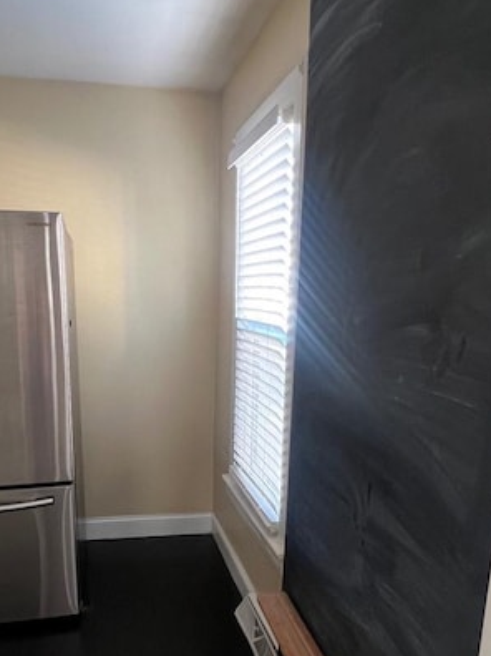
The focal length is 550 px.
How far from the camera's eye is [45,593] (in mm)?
2344

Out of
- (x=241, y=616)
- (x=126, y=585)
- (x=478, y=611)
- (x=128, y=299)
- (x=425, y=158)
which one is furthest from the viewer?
(x=128, y=299)

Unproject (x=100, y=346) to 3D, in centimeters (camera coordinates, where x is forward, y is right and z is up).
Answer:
(322, -86, -14)

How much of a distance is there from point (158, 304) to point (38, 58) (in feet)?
4.29

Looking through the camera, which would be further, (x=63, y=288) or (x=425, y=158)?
(x=63, y=288)

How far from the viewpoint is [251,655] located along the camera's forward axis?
7.26 feet

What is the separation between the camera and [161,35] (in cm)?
262

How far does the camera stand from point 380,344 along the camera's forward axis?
124cm

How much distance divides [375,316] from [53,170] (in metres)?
2.40

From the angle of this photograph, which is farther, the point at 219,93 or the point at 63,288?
the point at 219,93

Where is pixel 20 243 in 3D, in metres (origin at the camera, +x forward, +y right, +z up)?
(2.32, -0.94, 0.32)

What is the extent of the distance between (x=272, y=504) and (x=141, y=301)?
1586 millimetres

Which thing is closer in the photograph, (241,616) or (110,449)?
(241,616)

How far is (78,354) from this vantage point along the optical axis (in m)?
3.17

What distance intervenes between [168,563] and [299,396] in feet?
5.87

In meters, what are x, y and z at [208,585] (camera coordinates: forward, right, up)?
(2.78, -0.20, -1.40)

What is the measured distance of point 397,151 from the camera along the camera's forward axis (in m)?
1.24

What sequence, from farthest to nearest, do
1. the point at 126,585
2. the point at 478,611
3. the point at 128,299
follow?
1. the point at 128,299
2. the point at 126,585
3. the point at 478,611

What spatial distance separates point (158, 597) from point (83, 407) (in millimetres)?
1188

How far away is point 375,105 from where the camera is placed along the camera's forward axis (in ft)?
4.43

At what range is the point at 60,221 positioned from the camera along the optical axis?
240 centimetres

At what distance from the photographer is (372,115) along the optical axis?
53.7 inches

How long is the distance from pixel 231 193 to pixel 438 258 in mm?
2047
